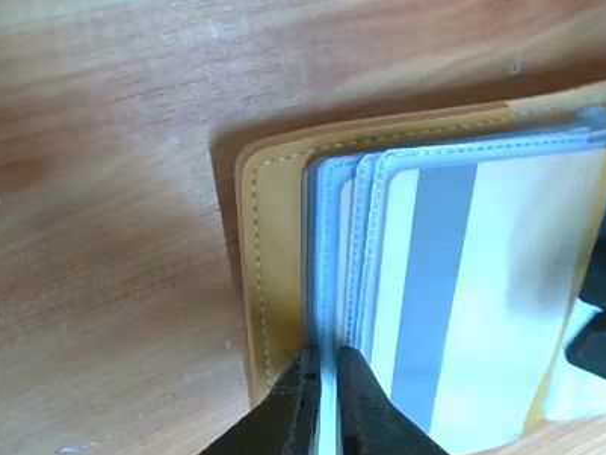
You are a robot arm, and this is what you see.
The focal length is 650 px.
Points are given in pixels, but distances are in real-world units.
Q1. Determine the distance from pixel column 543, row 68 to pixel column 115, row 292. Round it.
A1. 11 cm.

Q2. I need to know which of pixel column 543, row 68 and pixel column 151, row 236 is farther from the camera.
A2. Pixel column 543, row 68.

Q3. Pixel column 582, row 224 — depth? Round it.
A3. 15 cm.

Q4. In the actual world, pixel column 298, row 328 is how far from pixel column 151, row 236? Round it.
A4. 4 cm.

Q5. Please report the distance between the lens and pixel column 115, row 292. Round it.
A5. 13 cm.

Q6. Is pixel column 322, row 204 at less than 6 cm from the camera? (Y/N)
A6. N.

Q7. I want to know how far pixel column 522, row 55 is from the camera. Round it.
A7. 15 cm.

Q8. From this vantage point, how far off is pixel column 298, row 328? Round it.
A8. 14 cm.

